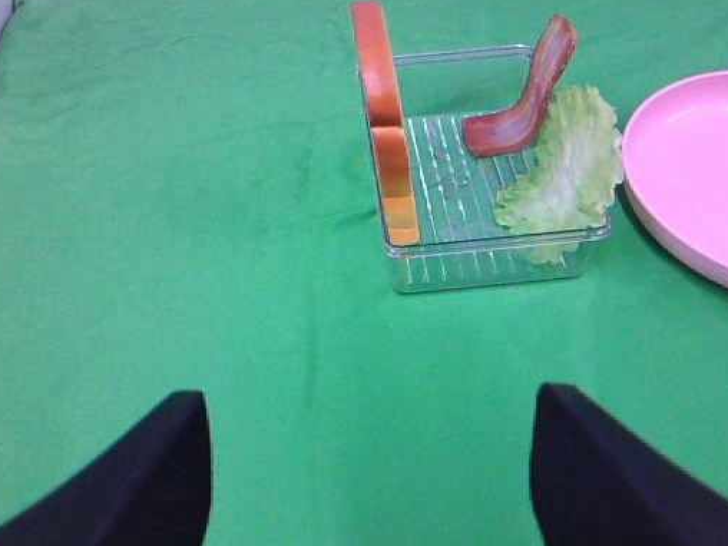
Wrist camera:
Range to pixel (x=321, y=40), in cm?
62.2
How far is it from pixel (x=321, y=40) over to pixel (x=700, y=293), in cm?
37.6
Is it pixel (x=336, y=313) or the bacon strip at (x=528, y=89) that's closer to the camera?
pixel (x=336, y=313)
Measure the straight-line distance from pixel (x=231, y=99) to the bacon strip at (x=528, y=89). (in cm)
23.6
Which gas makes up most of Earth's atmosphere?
Nitrogen
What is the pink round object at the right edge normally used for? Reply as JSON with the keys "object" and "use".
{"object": "pink round dish", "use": "holding or serving food"}
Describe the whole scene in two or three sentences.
A clear container with a slotted base sits on a green cloth, holding a leafy green piece and a curved reddish-brown strip, with an orange-brown strip along its left side. Part of a pink round dish shows at the right edge. Two dark gripper fingers are visible at the bottom of the view.
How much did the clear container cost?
The photo can't show what the container cost, so I can't tell.
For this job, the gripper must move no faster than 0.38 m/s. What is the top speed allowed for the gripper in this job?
The gripper's top allowed speed is 0.38 m/s.
